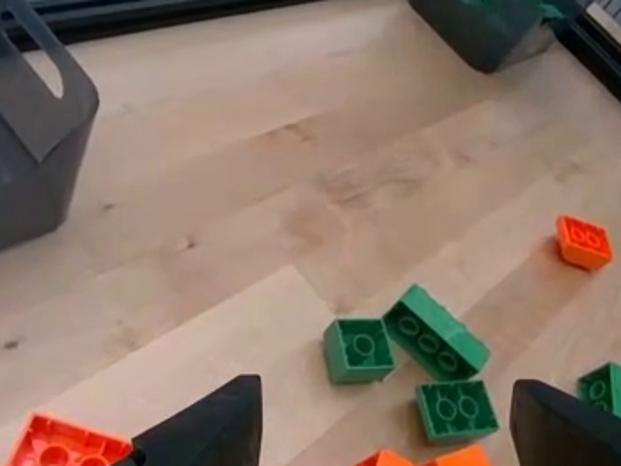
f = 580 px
end-effector offset to the orange brick at <66, 458>: 5 inches left, then 3 inches down, then 4 inches forward.
